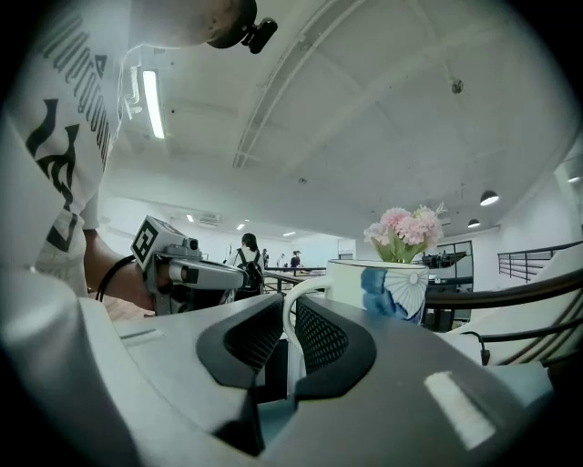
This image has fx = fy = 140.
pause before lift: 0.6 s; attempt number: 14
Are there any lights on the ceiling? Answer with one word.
Yes
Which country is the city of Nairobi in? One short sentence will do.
Nairobi is in Kenya.
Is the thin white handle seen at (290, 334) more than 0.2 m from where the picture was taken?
no
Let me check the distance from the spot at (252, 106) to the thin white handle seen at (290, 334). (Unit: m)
2.50 m
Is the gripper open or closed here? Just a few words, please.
Nearly closed, around the handle.
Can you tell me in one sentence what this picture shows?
A gripper with black ridged fingers is at the handle of a white cup with a blue floral design, in a bright indoor space with pink flowers and a few people in the background.
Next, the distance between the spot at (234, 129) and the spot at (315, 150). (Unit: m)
1.72 m
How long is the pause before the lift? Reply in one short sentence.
The pause before the lift is 0.6 s.
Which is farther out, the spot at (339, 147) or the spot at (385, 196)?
the spot at (385, 196)
